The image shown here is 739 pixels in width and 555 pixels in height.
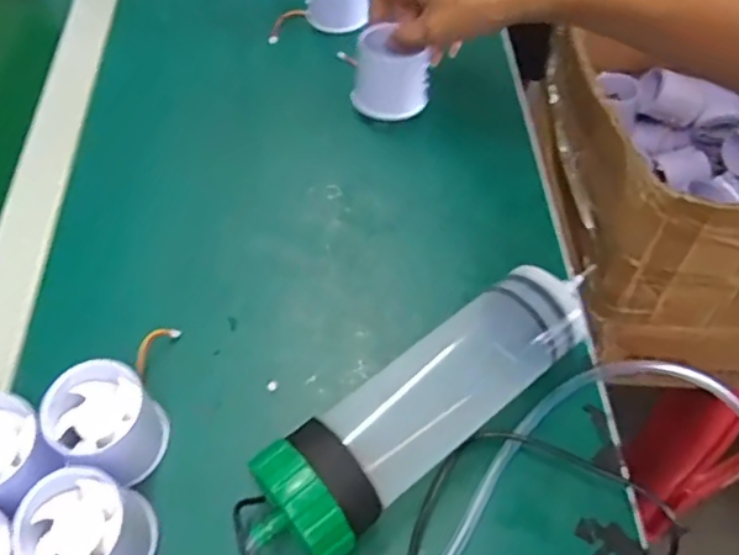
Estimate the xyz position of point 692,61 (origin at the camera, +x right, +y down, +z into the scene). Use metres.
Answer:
(0.191, -0.129, 0.425)

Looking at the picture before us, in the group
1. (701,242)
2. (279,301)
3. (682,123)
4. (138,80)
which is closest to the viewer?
(279,301)

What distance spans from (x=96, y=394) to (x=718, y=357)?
1.729ft

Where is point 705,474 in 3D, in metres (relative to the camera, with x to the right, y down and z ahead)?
(0.440, 0.258, 0.985)

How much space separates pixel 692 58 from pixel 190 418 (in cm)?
36.4

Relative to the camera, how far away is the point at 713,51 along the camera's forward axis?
41.1cm

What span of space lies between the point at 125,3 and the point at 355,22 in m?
0.219

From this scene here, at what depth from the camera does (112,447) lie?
0.357m

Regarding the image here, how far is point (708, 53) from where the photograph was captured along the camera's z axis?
16.30 inches

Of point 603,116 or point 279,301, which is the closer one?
point 279,301

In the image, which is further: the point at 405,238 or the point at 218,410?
the point at 405,238

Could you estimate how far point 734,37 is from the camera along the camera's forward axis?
0.401 metres

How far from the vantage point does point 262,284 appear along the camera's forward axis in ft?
1.475

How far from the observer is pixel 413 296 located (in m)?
0.450

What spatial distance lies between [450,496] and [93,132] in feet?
1.249

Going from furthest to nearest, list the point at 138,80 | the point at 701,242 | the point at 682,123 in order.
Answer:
the point at 682,123 → the point at 138,80 → the point at 701,242

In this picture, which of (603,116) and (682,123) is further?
(682,123)

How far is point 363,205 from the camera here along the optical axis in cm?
49.3

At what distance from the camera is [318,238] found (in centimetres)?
47.5

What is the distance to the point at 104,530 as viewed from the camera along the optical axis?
33.7 centimetres

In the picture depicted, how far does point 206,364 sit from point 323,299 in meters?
0.083

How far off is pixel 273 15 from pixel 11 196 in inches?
11.04

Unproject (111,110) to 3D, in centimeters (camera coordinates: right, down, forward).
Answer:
(-21.0, -13.6, 54.9)
